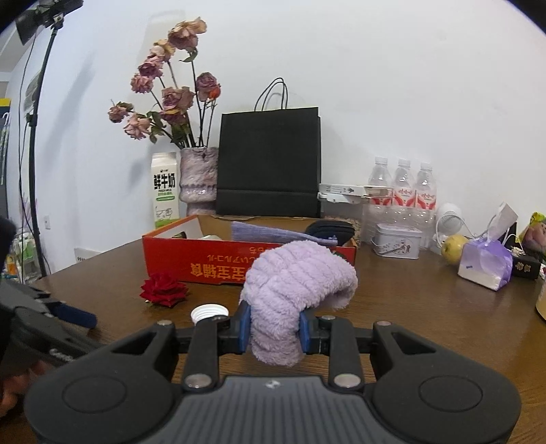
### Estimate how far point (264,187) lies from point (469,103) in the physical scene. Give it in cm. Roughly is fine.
64 centimetres

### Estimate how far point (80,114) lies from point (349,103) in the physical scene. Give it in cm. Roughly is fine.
121 centimetres

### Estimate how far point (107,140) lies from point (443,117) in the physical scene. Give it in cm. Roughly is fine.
120 centimetres

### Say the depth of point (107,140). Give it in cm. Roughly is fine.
82 centimetres

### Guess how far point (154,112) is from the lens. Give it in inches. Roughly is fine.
23 inches

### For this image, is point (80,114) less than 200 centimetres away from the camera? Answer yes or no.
yes

